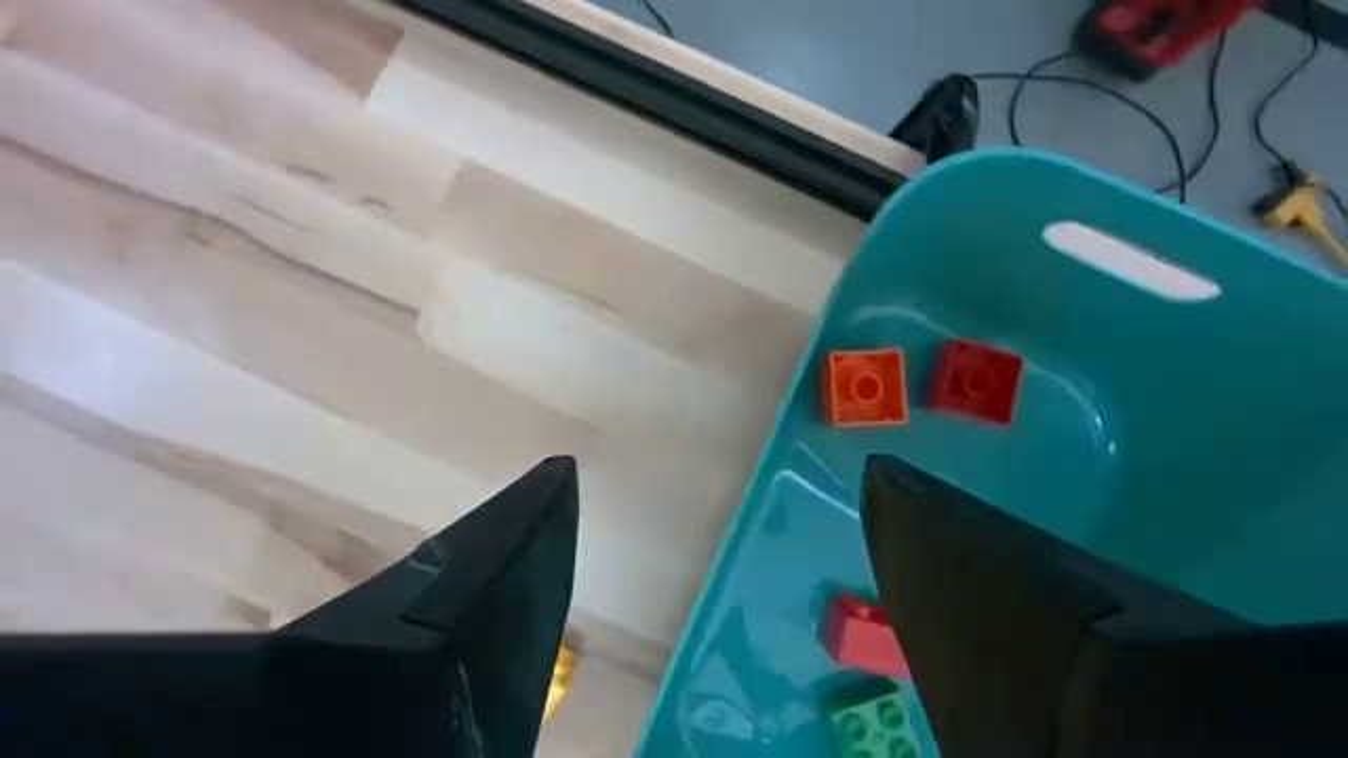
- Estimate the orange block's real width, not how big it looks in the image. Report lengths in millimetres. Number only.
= 36
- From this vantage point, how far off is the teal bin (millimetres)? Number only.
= 288
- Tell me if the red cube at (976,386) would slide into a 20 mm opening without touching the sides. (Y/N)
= N.
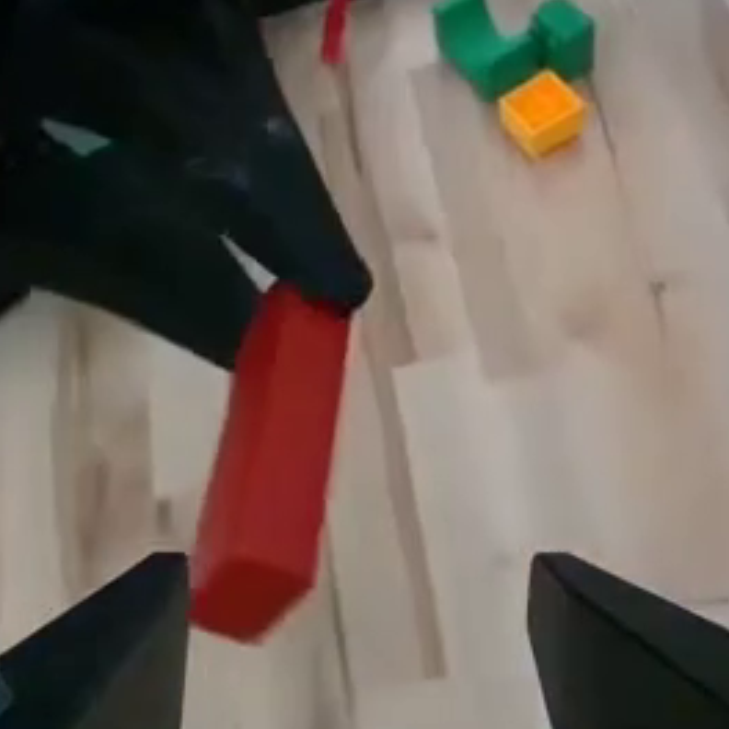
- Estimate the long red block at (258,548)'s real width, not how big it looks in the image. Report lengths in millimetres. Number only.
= 18
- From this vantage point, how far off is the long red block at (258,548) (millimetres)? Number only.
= 129
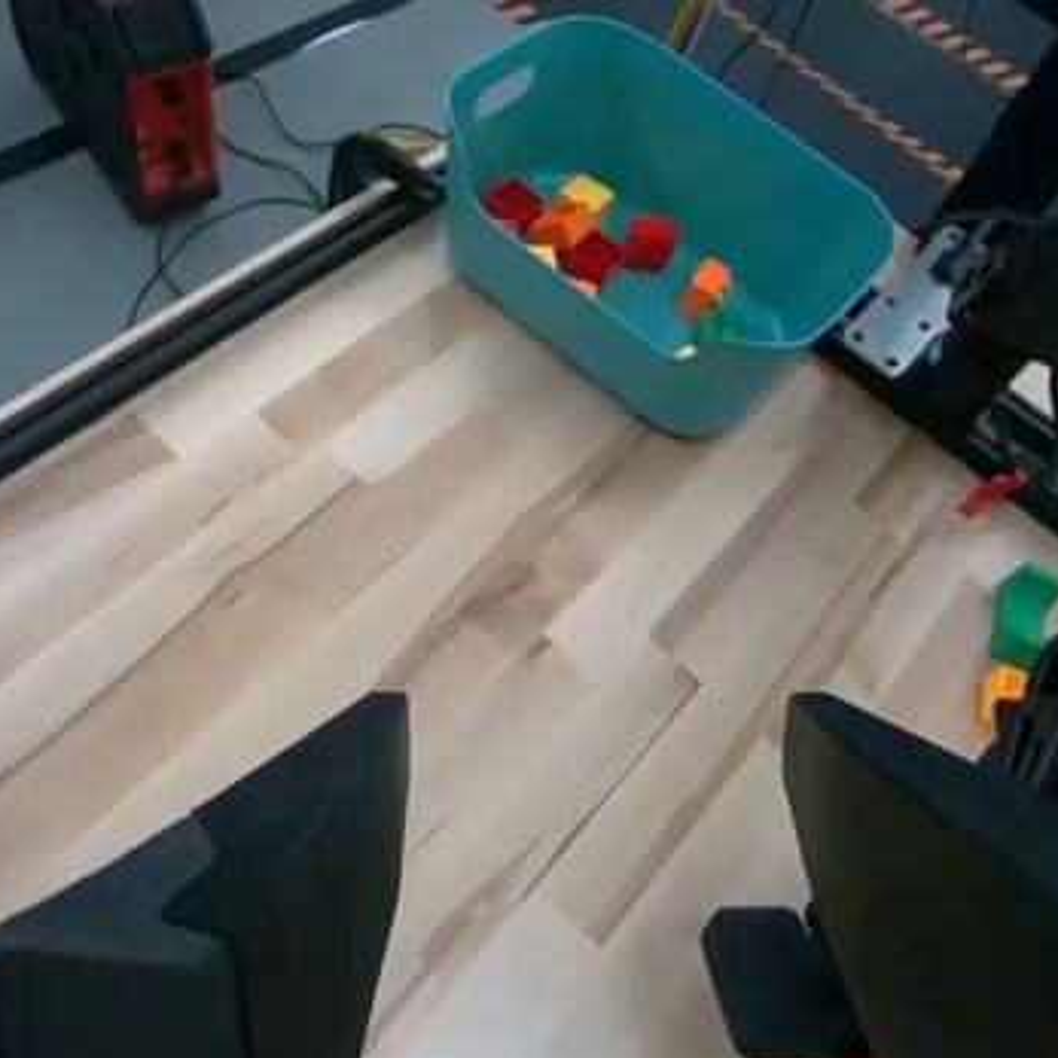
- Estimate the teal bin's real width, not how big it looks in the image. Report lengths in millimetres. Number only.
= 208
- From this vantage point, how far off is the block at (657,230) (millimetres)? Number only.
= 708
